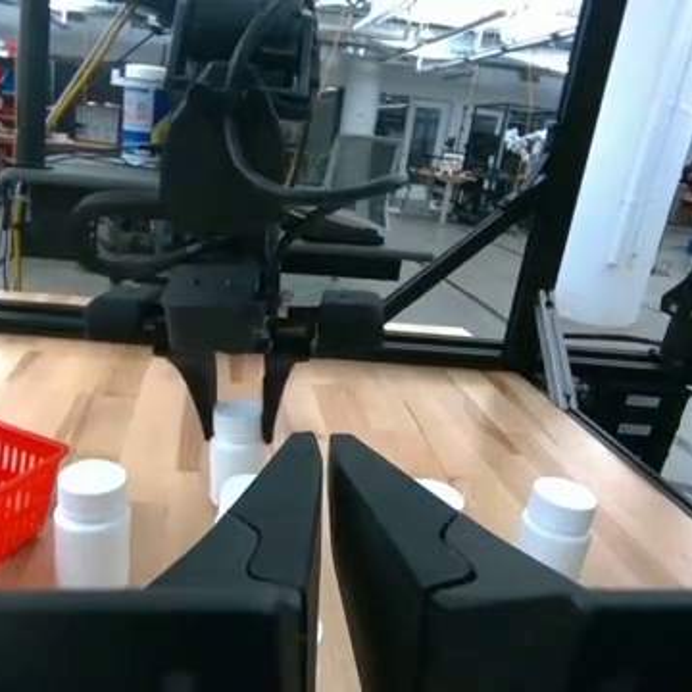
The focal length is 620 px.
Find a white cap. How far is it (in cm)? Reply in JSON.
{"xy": [560, 500], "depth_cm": 36.1}
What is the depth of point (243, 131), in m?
0.278
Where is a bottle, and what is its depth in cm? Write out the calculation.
Pixel: (95, 506)
Edge pixels: (54, 523), (129, 523)
Size in pixels = 129 - 54 = 75 px
Actual size ≈ 3.9 cm
Distance from the camera = focal length · actual size / size in pixels = 620 · 3.9 / 75 = 32.2 cm
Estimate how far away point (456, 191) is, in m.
3.952
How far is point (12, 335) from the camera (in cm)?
81.0
